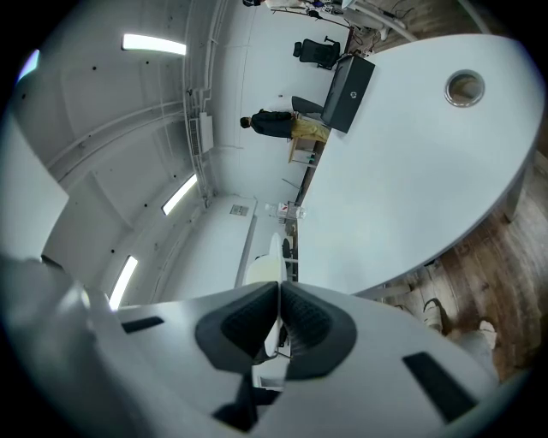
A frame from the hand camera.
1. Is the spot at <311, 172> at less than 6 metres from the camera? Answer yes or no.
Yes
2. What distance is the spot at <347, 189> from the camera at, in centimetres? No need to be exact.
Around 35 centimetres.
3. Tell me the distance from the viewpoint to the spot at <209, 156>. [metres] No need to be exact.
3.03 metres or so.
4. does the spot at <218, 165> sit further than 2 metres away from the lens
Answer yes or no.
Yes
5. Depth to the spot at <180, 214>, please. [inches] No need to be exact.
104 inches from the camera.
